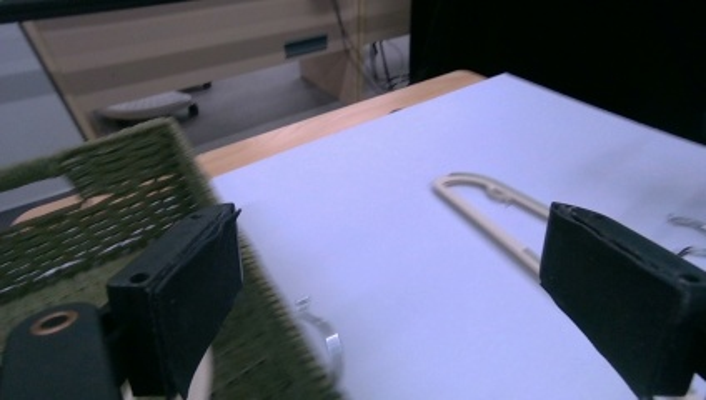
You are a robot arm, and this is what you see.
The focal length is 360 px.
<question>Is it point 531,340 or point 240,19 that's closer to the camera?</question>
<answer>point 531,340</answer>
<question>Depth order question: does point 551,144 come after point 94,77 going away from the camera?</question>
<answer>No.</answer>
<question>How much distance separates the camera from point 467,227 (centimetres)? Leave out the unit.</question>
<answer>38.3</answer>
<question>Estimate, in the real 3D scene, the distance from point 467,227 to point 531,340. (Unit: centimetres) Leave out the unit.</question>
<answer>13.0</answer>
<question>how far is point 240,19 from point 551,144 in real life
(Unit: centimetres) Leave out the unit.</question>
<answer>125.5</answer>
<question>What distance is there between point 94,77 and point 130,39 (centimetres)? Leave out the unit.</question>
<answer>17.6</answer>
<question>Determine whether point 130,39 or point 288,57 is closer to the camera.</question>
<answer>point 130,39</answer>
